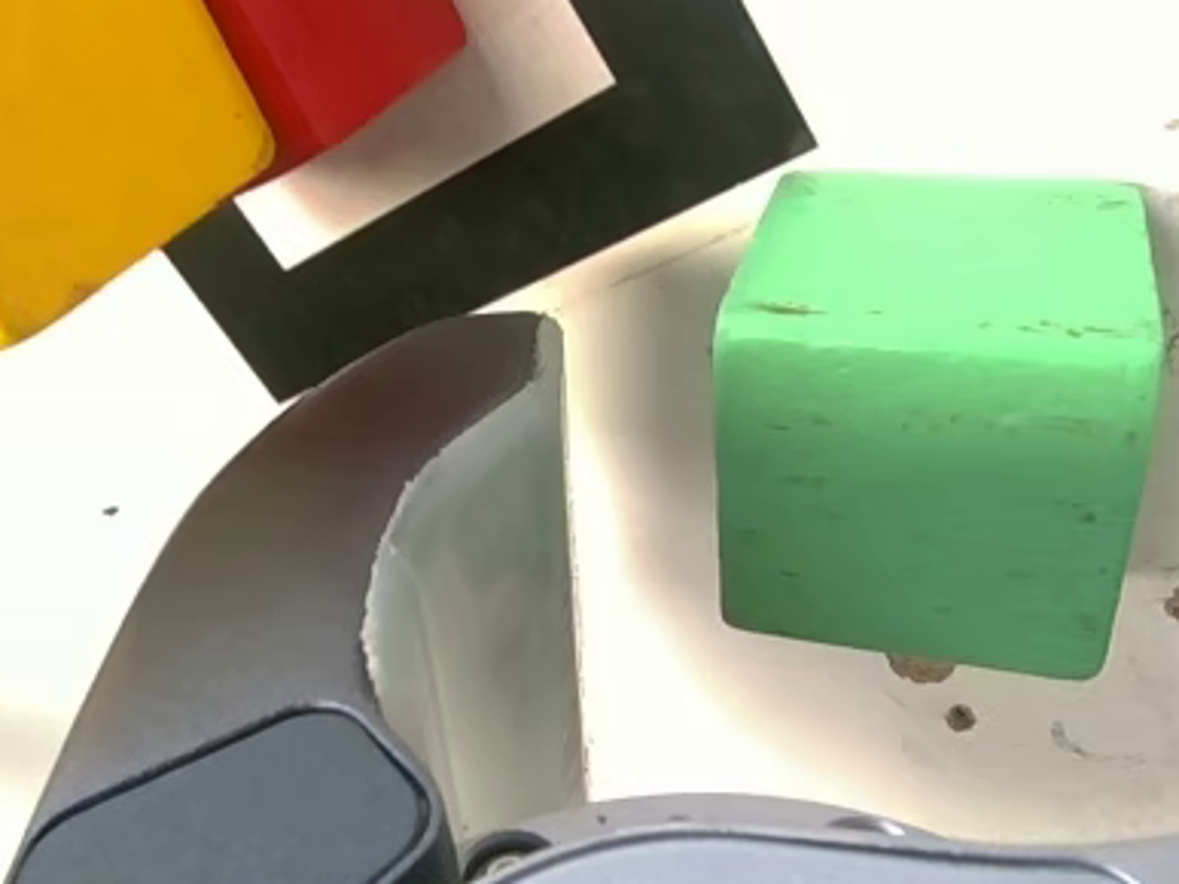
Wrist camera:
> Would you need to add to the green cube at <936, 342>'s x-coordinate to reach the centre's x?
no
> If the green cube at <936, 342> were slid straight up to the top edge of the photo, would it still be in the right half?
yes
